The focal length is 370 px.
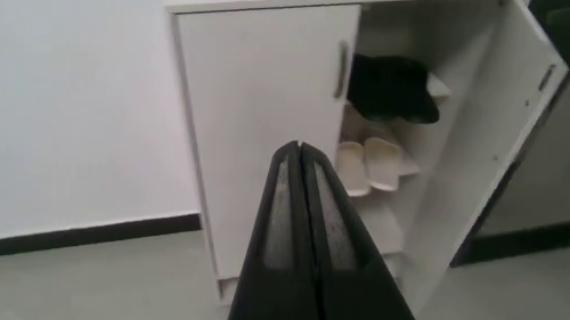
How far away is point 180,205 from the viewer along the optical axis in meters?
0.981

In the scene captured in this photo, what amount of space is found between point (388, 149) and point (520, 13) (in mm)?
349

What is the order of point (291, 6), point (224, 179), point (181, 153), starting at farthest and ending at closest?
point (181, 153) > point (224, 179) > point (291, 6)

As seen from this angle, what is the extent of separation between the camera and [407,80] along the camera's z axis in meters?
0.661

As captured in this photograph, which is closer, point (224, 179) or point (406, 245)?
point (224, 179)

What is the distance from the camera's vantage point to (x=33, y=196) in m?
0.858

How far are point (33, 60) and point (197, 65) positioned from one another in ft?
1.358

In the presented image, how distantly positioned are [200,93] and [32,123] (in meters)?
0.480

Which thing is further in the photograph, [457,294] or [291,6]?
[457,294]

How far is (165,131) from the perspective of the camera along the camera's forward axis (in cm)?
82.0

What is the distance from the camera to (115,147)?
819 mm

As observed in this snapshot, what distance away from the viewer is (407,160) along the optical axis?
82.1 centimetres

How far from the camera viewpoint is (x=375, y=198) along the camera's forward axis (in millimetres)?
977

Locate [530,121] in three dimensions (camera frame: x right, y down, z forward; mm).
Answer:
(325, -51, 509)

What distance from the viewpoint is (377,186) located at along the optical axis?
735 millimetres

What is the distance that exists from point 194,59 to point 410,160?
0.546 m

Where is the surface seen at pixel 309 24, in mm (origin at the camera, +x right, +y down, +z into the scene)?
(30, -164, 461)

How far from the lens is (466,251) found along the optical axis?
1004 mm

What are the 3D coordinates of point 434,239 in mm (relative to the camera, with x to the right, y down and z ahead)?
(306, 163, 773)

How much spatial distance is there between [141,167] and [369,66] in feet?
1.828

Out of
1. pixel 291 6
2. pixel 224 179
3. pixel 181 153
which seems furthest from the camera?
pixel 181 153

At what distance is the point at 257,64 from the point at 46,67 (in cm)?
45.7

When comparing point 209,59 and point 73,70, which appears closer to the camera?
point 209,59
